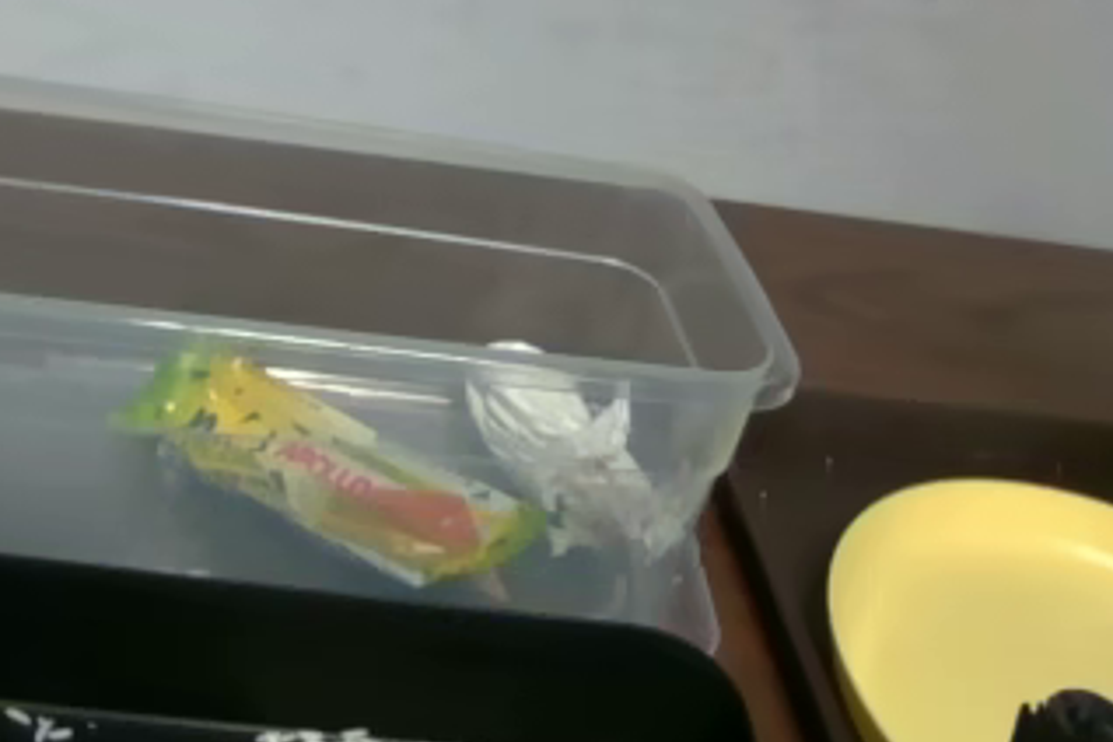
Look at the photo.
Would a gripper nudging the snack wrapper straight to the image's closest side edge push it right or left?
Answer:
left
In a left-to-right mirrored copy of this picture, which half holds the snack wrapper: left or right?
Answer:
right
